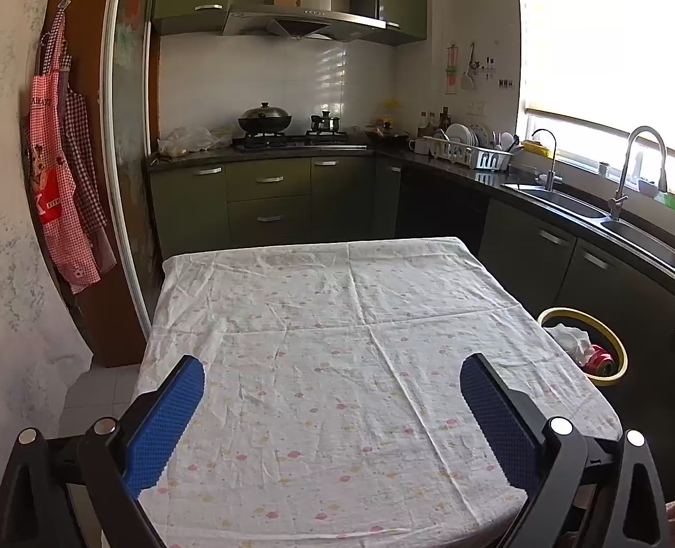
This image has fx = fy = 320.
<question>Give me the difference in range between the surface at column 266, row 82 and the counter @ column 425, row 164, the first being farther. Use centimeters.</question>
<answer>38 cm</answer>
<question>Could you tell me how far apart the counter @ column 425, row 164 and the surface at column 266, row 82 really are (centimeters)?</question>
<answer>122 cm</answer>
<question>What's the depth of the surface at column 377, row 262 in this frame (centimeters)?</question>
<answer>61 cm</answer>
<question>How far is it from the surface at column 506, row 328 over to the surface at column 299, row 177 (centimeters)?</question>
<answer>144 cm</answer>
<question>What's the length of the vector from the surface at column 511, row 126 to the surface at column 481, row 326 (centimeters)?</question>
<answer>151 cm</answer>
